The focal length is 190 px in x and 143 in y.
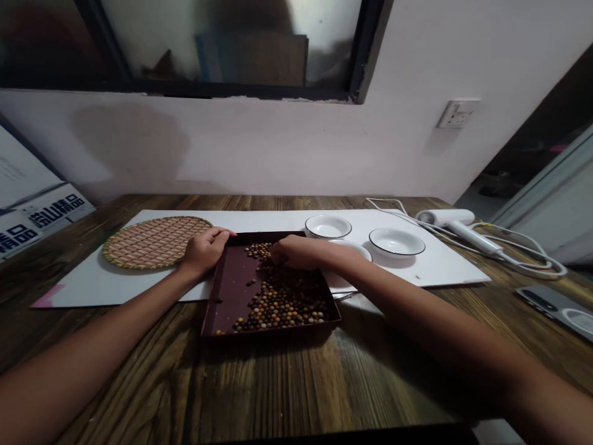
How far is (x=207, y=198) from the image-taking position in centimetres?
68.8

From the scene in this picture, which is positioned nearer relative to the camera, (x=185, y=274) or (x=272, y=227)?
(x=185, y=274)

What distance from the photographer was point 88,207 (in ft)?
2.132

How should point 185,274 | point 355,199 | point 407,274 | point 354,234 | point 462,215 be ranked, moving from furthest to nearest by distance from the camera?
point 355,199 → point 462,215 → point 354,234 → point 407,274 → point 185,274

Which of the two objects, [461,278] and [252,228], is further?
[252,228]

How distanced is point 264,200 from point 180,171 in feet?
0.996

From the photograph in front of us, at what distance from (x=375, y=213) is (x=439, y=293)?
318 mm

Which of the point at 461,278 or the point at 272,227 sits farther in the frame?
the point at 272,227

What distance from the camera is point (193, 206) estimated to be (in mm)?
634

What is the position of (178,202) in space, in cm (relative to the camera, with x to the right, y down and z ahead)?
(-40.6, -9.1, 65.3)

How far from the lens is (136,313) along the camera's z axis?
0.257m

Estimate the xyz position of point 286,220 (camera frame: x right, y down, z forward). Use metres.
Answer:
(-0.030, -0.008, 0.564)

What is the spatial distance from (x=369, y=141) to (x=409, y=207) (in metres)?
0.336

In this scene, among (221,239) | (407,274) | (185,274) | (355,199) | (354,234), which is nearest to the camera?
(185,274)

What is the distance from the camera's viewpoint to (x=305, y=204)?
67.8cm

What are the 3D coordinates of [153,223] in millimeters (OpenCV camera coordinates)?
(-362, 5, 480)

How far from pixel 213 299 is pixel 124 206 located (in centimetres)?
54.9

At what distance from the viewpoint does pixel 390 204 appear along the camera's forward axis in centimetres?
72.2

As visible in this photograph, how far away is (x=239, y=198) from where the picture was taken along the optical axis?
703 mm

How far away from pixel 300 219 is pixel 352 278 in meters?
0.330

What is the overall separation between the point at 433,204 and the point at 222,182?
801 millimetres

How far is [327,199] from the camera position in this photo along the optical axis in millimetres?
727

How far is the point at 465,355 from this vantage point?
210 millimetres
